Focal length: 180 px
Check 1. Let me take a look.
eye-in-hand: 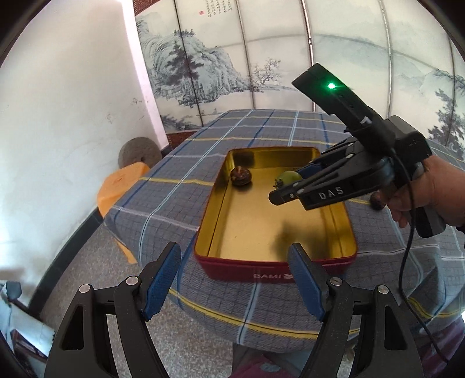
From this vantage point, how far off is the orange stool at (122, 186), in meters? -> 0.740 m.
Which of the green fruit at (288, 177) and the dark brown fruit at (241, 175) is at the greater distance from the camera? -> The dark brown fruit.
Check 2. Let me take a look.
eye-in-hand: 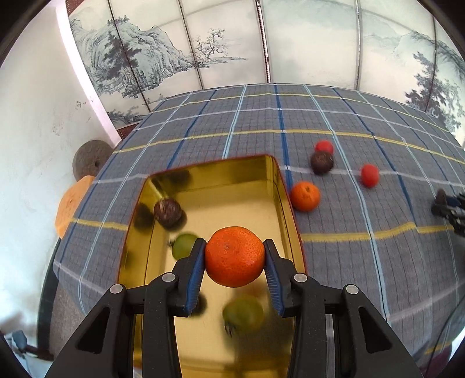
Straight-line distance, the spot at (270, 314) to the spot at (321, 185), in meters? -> 0.178 m.
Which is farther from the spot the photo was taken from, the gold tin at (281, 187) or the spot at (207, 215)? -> The spot at (207, 215).
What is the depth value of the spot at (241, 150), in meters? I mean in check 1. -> 0.340 m.
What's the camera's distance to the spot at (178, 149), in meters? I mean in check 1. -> 0.516 m.
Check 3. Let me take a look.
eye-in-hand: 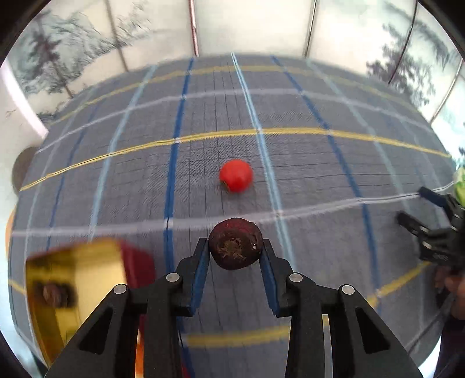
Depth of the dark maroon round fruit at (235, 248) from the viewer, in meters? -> 0.105 m.
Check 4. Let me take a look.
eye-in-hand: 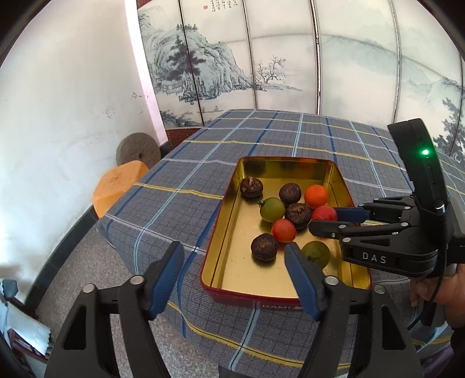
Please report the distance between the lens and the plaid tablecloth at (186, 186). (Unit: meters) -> 0.352 m.
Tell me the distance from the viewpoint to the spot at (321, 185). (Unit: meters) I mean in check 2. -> 0.229 m.
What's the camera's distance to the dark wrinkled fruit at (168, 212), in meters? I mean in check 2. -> 0.216 m.
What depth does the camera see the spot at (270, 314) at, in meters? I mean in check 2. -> 0.145 m.
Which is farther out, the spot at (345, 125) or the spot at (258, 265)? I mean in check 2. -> The spot at (345, 125).
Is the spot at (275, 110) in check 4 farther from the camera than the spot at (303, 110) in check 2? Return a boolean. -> True
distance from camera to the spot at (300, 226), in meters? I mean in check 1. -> 0.239 m.
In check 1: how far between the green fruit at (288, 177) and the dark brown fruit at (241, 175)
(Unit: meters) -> 0.123 m.
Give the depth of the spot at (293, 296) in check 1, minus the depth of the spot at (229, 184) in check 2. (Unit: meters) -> -0.075 m.
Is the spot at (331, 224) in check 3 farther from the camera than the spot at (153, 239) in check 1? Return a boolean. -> False
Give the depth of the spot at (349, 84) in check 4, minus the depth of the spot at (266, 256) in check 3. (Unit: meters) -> 0.583 m.
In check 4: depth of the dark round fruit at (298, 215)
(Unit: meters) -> 0.232 m.
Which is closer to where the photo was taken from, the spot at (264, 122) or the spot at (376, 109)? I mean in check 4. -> The spot at (264, 122).
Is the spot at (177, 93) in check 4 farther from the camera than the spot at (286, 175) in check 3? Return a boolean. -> True
